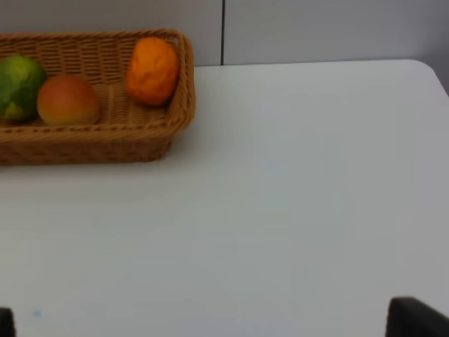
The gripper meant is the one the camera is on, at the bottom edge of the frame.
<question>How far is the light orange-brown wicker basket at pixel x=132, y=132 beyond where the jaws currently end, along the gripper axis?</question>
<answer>Roughly 14.6 in</answer>
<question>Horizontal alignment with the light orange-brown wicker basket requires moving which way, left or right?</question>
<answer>Left</answer>
